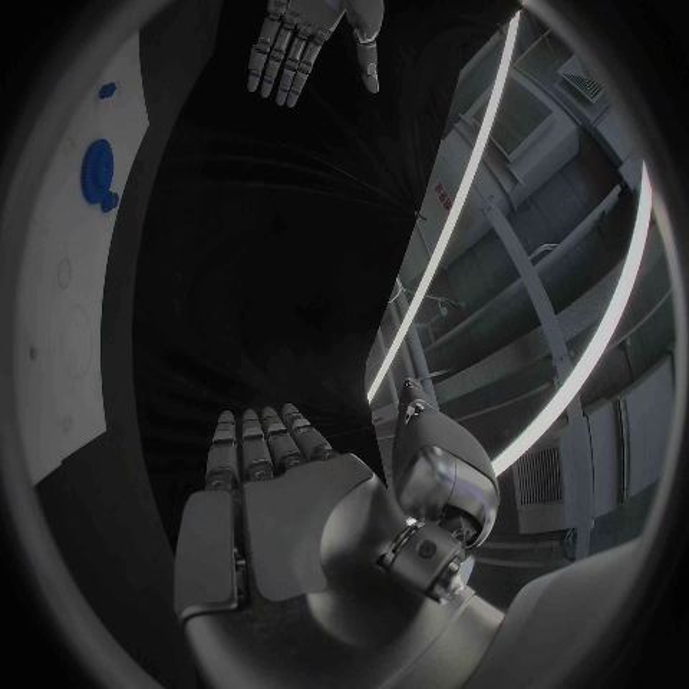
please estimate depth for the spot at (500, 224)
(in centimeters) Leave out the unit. 146.2
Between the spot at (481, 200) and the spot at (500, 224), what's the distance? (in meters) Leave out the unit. 0.329
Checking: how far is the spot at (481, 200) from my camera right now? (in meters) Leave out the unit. 1.591
